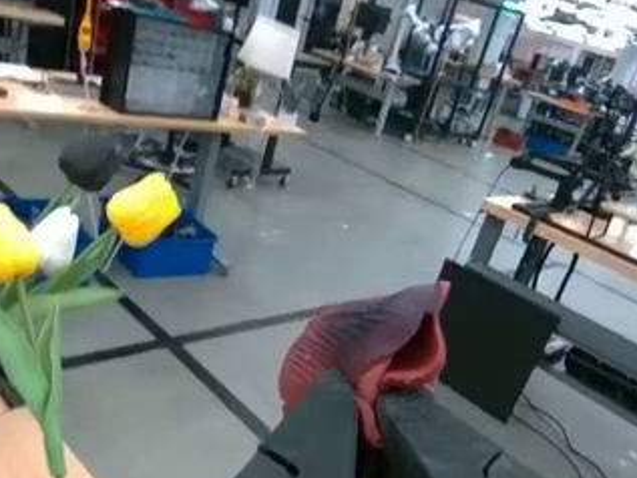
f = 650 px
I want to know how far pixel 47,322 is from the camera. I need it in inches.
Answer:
It's about 14.2 inches away.
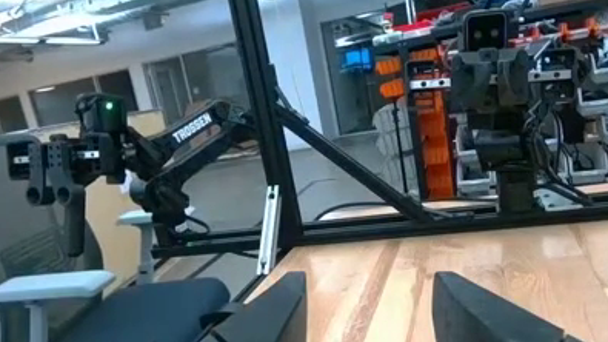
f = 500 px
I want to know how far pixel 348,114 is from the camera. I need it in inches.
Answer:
It's about 199.8 inches away.
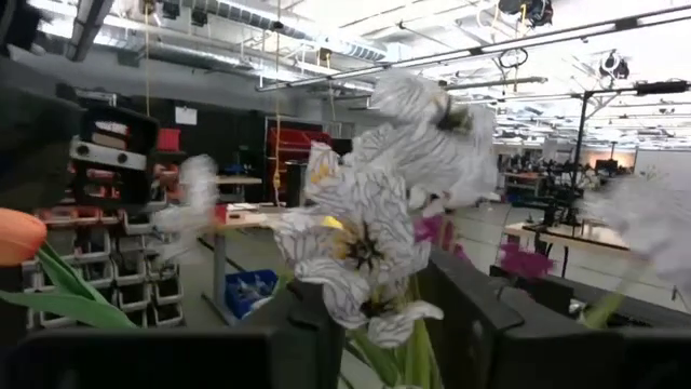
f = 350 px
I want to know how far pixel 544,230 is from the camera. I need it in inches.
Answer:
It's about 93.0 inches away.
